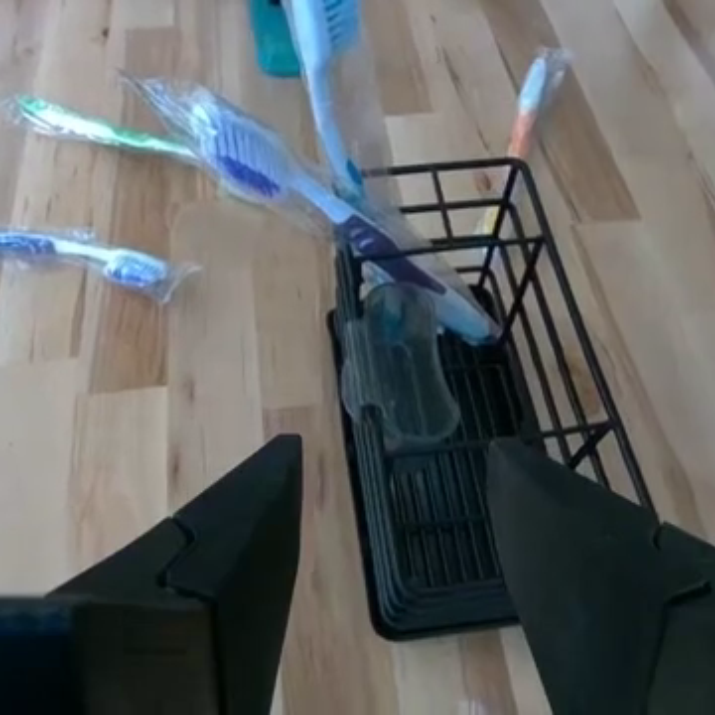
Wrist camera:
### Is the tool tip left of the plastic-wrapped orange toothbrush @ (547, 72)?
yes

### What's the z-distance of the plastic-wrapped orange toothbrush @ (547, 72) from the camera? Answer in a sentence.
The plastic-wrapped orange toothbrush @ (547, 72) has a depth from the camera of 418 mm.

### How far above or below the gripper's pointing line is the plastic-wrapped orange toothbrush @ (547, 72) in the wrist camera image? Answer in a sentence.
In the eye-in-hand camera, the up/down gap between the gripper's aim and the plastic-wrapped orange toothbrush @ (547, 72) is 91 mm up.

